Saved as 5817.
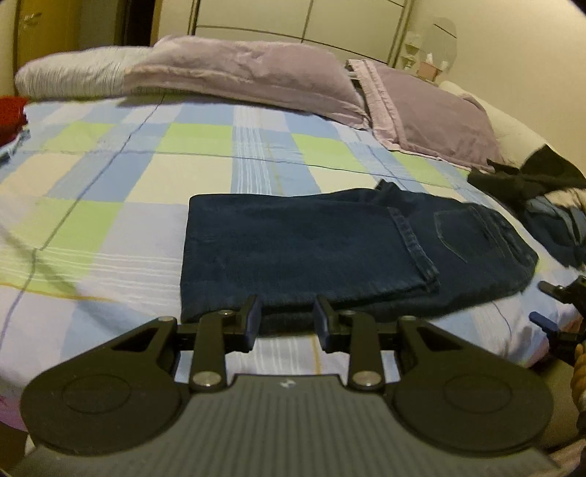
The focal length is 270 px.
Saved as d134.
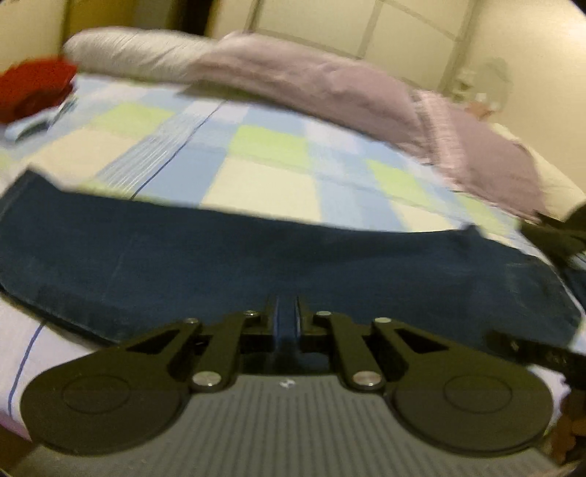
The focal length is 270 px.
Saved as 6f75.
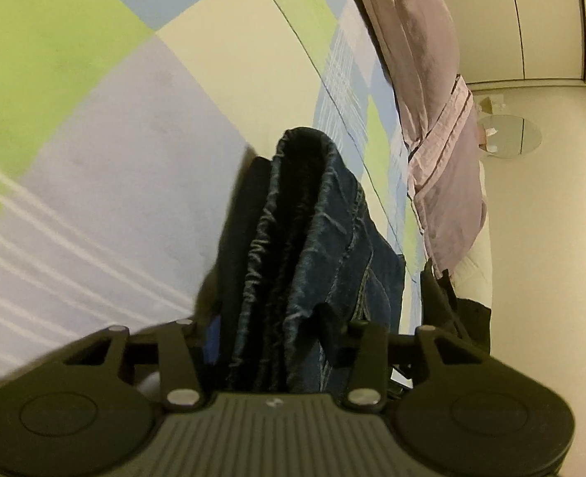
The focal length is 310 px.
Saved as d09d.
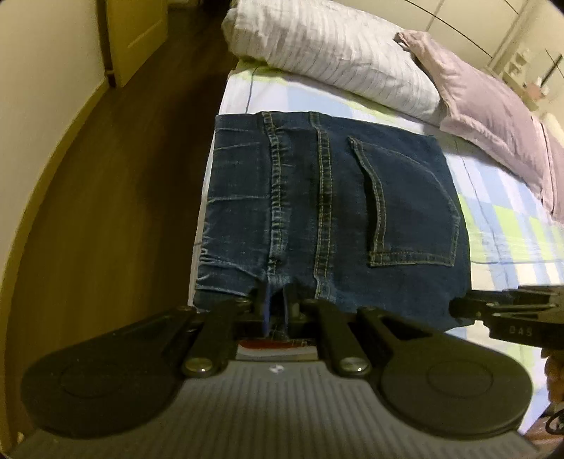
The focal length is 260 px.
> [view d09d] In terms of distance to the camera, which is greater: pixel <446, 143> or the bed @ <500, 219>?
pixel <446, 143>
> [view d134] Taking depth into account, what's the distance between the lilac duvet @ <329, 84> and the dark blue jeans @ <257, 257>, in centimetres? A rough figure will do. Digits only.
64
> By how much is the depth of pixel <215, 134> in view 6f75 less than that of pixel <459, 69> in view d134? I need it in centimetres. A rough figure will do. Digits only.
162
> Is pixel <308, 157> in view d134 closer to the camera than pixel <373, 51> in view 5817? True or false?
True
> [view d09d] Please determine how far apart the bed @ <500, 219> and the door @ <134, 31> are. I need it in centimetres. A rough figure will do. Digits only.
181
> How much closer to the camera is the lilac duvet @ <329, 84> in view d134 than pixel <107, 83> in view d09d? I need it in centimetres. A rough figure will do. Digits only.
38
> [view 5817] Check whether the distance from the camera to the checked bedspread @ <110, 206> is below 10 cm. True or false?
False
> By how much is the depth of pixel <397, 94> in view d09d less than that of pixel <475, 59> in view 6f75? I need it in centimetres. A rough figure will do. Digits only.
124
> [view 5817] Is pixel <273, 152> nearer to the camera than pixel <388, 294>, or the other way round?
pixel <388, 294>
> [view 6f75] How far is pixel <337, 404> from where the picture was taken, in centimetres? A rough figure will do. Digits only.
6
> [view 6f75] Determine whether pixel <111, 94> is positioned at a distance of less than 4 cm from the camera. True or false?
False
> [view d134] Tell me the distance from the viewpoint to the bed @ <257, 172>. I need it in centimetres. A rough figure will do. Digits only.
42
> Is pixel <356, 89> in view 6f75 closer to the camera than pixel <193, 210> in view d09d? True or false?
True
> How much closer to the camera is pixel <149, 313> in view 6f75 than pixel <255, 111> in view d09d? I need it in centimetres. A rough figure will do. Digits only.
31
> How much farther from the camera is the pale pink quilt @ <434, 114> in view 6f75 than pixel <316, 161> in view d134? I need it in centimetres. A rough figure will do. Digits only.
18
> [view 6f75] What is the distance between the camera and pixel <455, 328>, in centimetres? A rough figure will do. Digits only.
91
